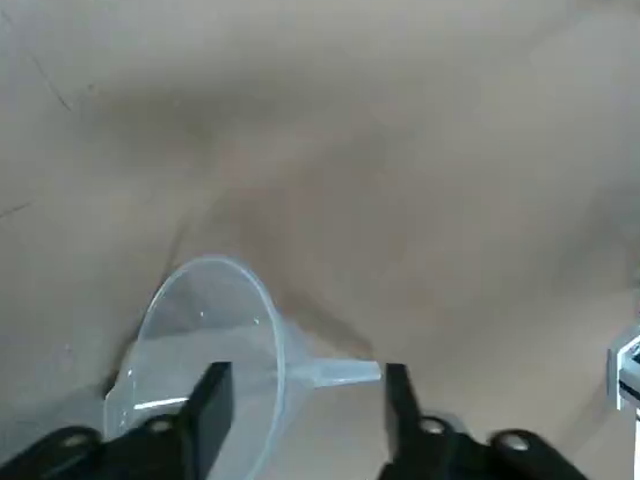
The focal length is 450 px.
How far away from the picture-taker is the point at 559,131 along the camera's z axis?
25.2cm

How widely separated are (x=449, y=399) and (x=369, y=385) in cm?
7.3

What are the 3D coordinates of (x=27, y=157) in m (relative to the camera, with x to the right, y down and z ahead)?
(-0.100, -0.028, 0.155)

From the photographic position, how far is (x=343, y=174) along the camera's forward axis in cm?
20.7

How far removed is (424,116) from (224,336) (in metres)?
0.137

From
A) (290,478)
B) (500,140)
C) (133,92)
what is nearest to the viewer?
(133,92)

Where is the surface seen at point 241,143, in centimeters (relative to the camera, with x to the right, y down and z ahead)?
(-3.1, -3.9, 18.3)

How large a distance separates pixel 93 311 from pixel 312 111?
0.398 ft

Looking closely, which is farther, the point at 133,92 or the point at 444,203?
the point at 444,203

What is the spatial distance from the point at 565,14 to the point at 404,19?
3.82 inches

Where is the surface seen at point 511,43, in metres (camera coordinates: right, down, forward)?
(0.094, -0.097, 0.217)

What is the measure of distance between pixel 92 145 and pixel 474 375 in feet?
0.876

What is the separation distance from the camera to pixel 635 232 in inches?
12.58

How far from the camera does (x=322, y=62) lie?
7.23 inches

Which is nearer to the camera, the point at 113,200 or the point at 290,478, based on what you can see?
the point at 113,200

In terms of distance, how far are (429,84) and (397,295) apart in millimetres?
111

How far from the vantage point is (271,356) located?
0.683 feet

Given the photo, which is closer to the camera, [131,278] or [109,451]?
[109,451]

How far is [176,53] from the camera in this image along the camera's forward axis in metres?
0.161

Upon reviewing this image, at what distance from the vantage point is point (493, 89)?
222mm

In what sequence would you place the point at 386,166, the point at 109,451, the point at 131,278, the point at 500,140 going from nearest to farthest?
the point at 109,451 → the point at 131,278 → the point at 386,166 → the point at 500,140

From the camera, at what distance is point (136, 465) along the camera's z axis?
3.52 inches

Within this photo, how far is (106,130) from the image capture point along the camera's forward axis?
0.531 feet
